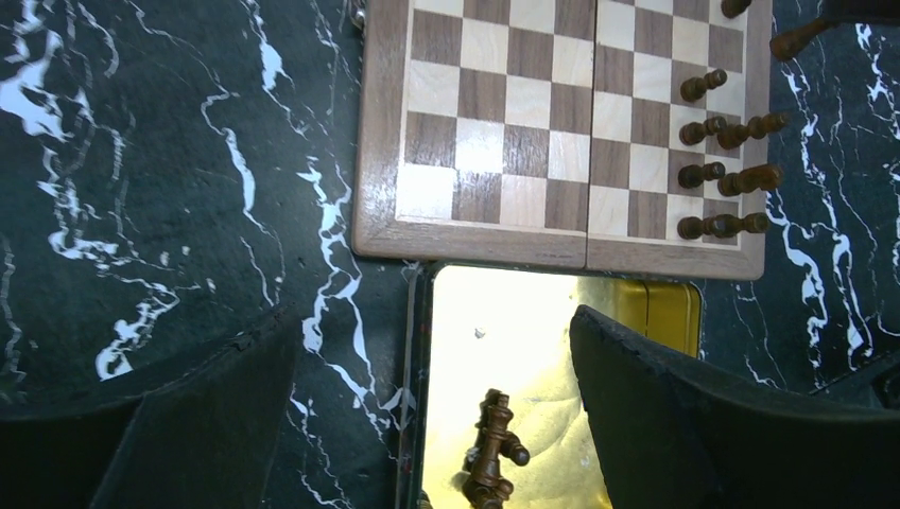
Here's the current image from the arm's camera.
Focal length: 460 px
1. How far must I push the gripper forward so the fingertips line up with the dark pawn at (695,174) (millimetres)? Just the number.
148
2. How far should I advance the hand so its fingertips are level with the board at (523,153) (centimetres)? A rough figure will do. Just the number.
15
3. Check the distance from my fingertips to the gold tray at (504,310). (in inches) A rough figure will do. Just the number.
6
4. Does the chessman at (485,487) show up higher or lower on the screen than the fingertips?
lower
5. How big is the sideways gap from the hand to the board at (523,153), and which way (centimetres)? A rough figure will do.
right: 5
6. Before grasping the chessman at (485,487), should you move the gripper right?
yes
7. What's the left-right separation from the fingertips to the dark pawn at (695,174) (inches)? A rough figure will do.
right: 7
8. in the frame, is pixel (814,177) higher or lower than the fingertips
higher
